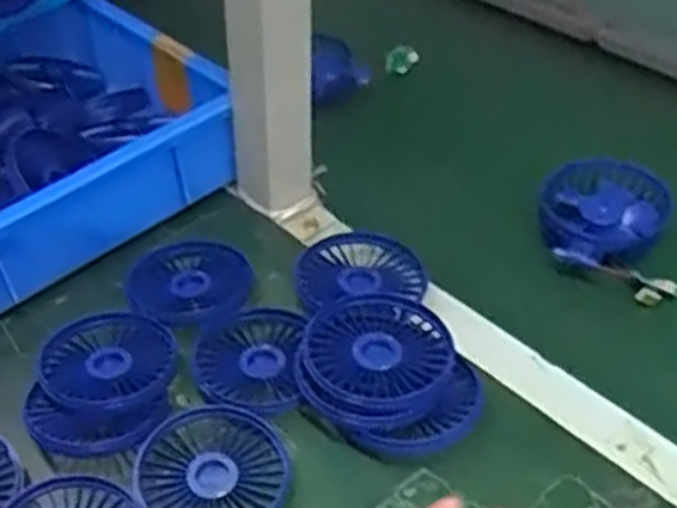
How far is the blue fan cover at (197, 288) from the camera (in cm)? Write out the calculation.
Endpoints: (123, 282), (255, 282)
Actual size: about 9.2 cm
Size in the image = 255 - 123 = 132 px
Focal length: about 870 px
Depth = focal length * actual size / size in the image = 870 * 9.2 / 132 = 60.6 cm
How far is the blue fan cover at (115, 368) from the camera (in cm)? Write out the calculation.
Endpoints: (36, 362), (177, 362)
Actual size: about 8.9 cm
Size in the image = 177 - 36 = 141 px
Depth = focal length * actual size / size in the image = 870 * 8.9 / 141 = 54.9 cm
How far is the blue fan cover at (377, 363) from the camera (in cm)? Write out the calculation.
Endpoints: (295, 357), (458, 357)
Actual size: about 9.8 cm
Size in the image = 458 - 295 = 163 px
Depth = focal length * actual size / size in the image = 870 * 9.8 / 163 = 52.3 cm
